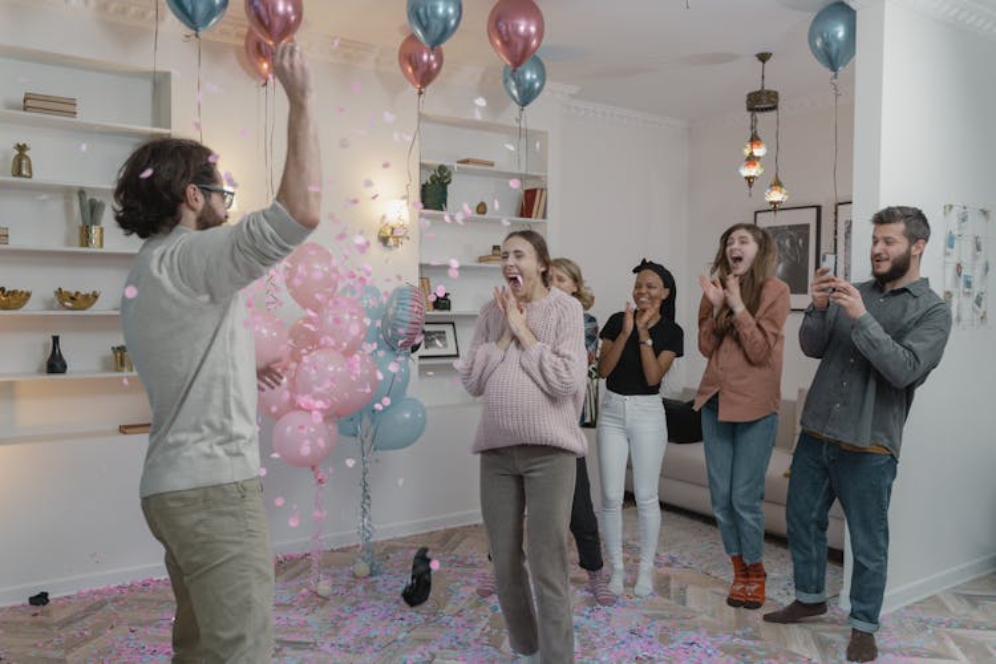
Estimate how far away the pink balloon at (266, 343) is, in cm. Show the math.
Edges: (263, 311), (273, 366)
Actual size ~ 21.7 cm
Size in the image = sqrt((273 - 263)**2 + (366 - 311)**2) = 56 px
Focal length ~ 800 px
Distance = focal length * actual size / size in the image = 800 * 21.7 / 56 = 310.0 cm
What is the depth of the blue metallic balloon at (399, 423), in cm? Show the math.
Edges: (400, 399), (400, 449)
Actual size ~ 22.6 cm
Size in the image = 449 - 399 = 50 px
Distance = focal length * actual size / size in the image = 800 * 22.6 / 50 = 361.6 cm
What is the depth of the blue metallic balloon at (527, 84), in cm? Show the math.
Edges: (503, 87), (546, 71)
Actual size ~ 25.0 cm
Size in the image = sqrt((546 - 503)**2 + (87 - 71)**2) = 46 px
Distance = focal length * actual size / size in the image = 800 * 25.0 / 46 = 434.8 cm
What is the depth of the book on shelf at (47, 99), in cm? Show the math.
Edges: (23, 96), (76, 100)
Actual size ~ 24.5 cm
Size in the image = sqrt((76 - 23)**2 + (100 - 96)**2) = 53 px
Distance = focal length * actual size / size in the image = 800 * 24.5 / 53 = 369.8 cm
